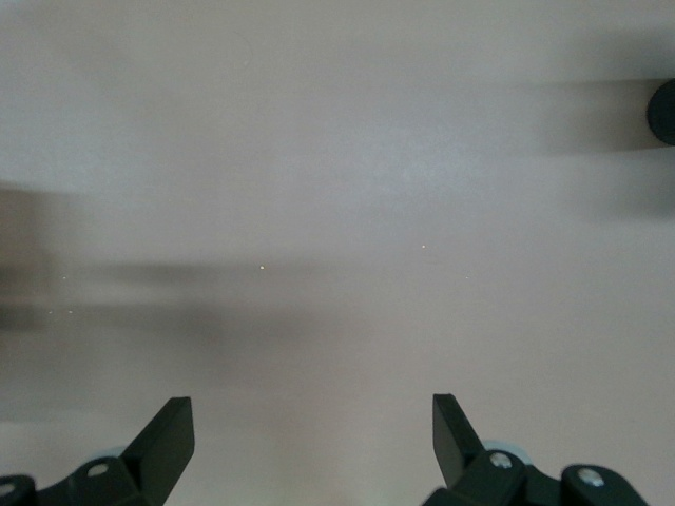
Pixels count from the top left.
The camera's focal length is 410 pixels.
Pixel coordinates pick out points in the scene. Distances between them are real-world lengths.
Between pixel (617, 341) and pixel (445, 352), the distance is 26.6 cm.
For pixel (43, 451) versus pixel (613, 90), the deeper object is pixel (43, 451).
A string stretched from pixel (421, 412) to pixel (43, 451) would measure 62.9 cm.
From the lens, pixel (445, 352) is about 63.6 cm away.
